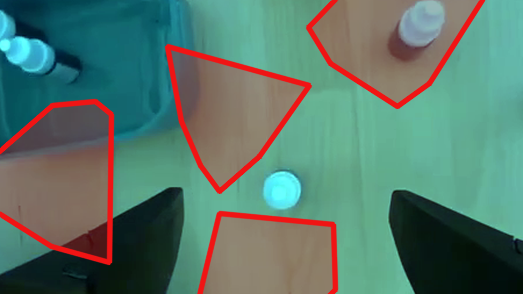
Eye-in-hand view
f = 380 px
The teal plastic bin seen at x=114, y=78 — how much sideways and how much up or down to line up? The offset is 9.3cm left and 1.3cm up.
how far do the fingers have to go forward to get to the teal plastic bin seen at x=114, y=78 12.9cm.
